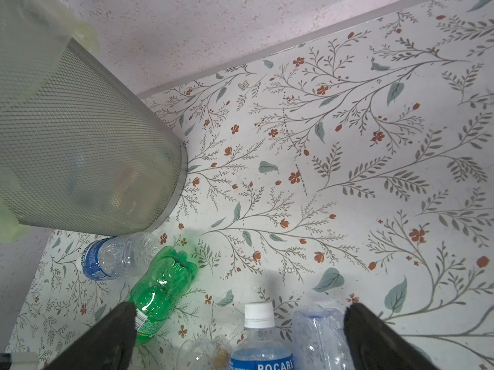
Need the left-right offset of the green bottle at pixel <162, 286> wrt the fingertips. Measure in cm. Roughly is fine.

left 11 centimetres

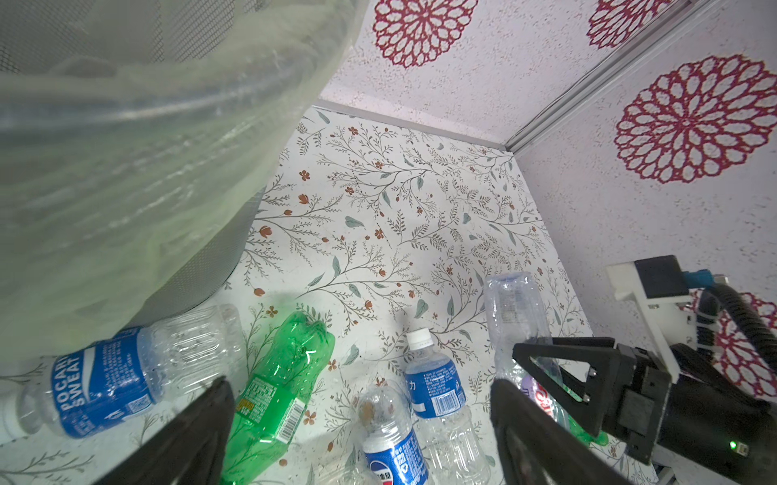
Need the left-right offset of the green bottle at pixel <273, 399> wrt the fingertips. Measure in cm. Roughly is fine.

left 8 centimetres

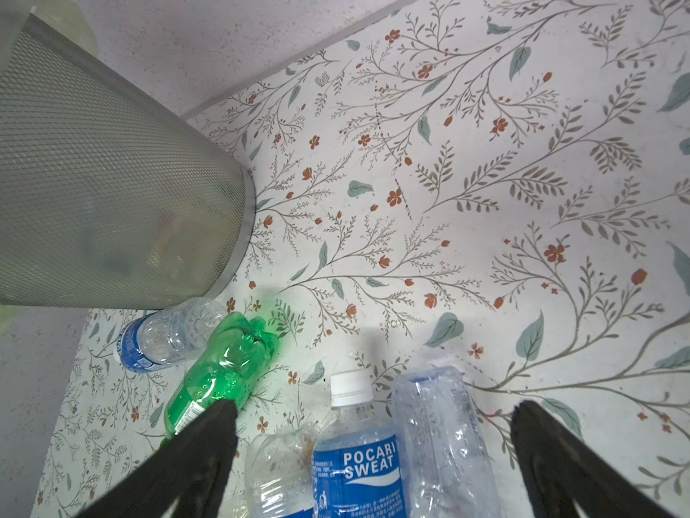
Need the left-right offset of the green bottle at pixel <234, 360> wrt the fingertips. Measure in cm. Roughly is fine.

left 14 centimetres

